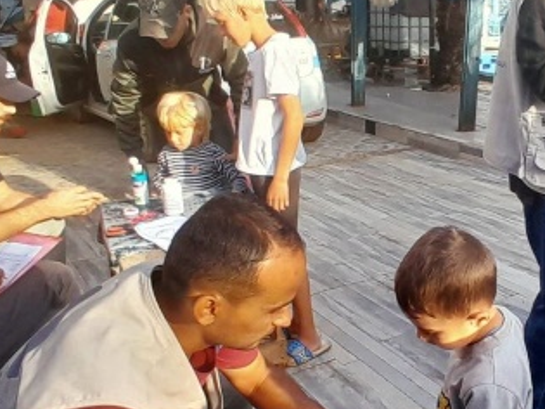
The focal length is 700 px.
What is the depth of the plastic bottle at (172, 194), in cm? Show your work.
Opposite edges: (170, 177), (174, 216)
Real size: about 16.2 cm
Size in pixels = sqrt((174 - 170)^2 + (216 - 177)^2) = 39 px
Depth = focal length * real size / size in pixels = 700 * 16.2 / 39 = 290.8 cm
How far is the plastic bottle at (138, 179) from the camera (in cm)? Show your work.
Opposite edges: (136, 157), (143, 208)
Real size: about 22.7 cm
Size in pixels = sqrt((143 - 136)^2 + (208 - 157)^2) = 51 px
Depth = focal length * real size / size in pixels = 700 * 22.7 / 51 = 311.6 cm
